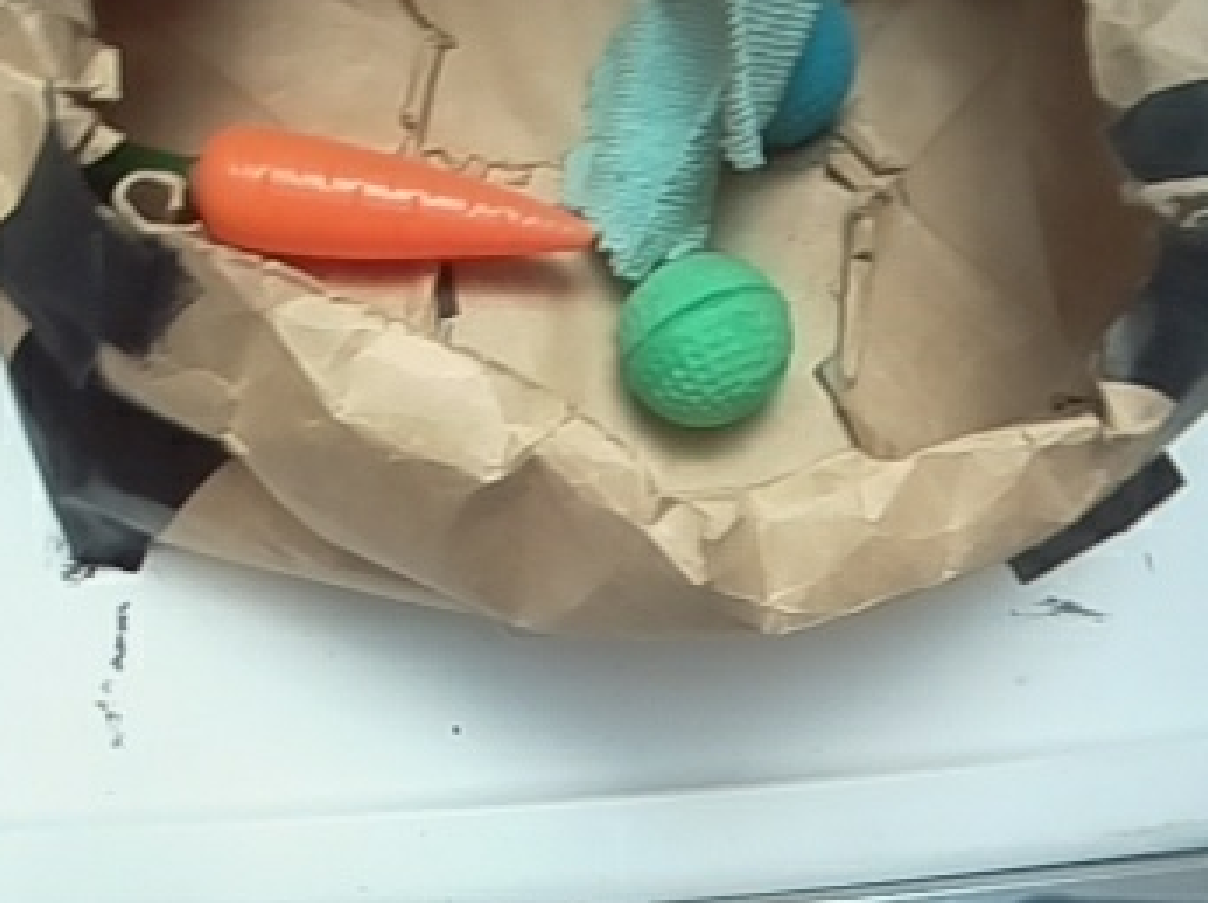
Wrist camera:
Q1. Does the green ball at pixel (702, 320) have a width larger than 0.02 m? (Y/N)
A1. Y

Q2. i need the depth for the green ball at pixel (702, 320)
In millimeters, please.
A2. approx. 261 mm

